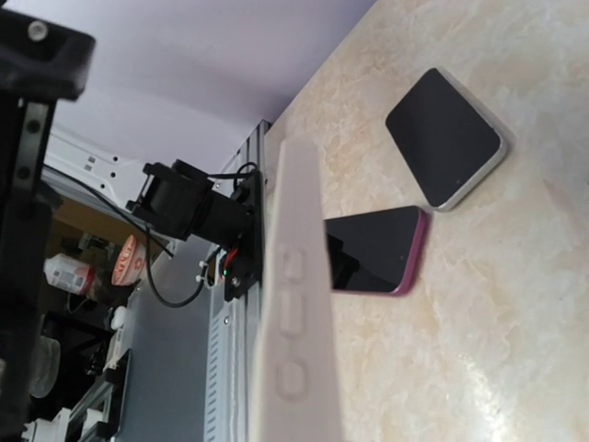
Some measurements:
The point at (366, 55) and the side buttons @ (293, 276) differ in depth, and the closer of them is the side buttons @ (293, 276).
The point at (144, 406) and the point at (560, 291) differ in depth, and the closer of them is the point at (560, 291).
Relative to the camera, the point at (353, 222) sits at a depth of 412 millimeters.
